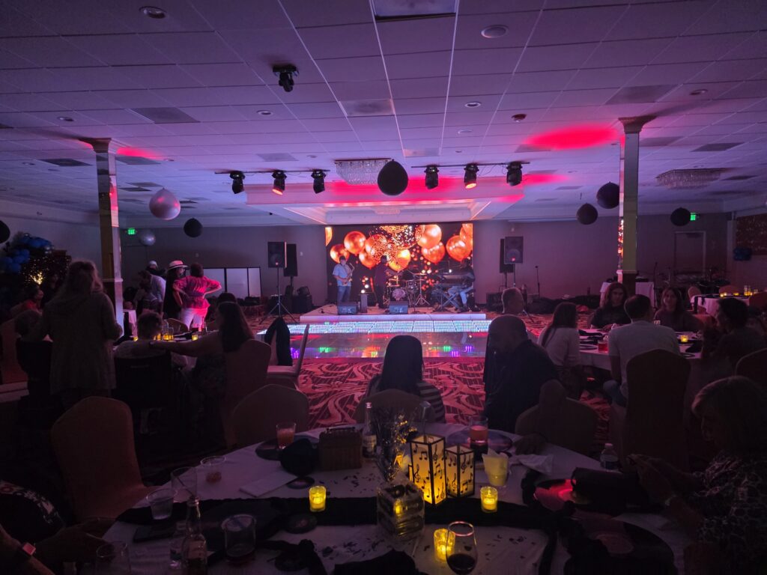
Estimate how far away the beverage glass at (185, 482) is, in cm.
183.4
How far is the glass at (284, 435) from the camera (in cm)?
228.2
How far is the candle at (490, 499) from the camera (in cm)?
169.2
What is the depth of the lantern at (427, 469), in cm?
179.4
